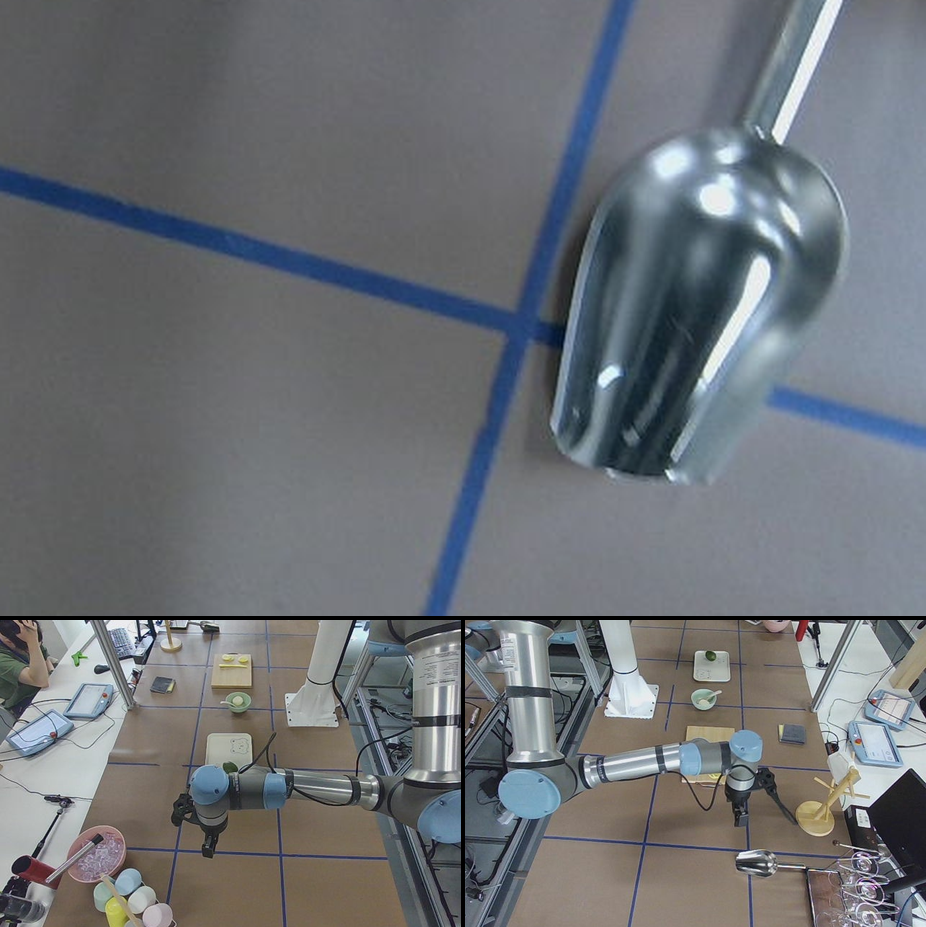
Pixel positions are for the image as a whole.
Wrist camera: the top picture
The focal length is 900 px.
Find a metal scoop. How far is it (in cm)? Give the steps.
Pixel: (700, 301)
Endpoints: (665, 142), (847, 256)
Apparent size = √((847 - 665)² + (256 - 142)²) = 215 px
Physical size ≈ 8.6 cm
Depth = focal length × physical size / apparent size = 900 × 8.6 / 215 = 36.0 cm
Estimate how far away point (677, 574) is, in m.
0.38
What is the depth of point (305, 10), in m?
0.37
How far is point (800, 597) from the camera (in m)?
0.39
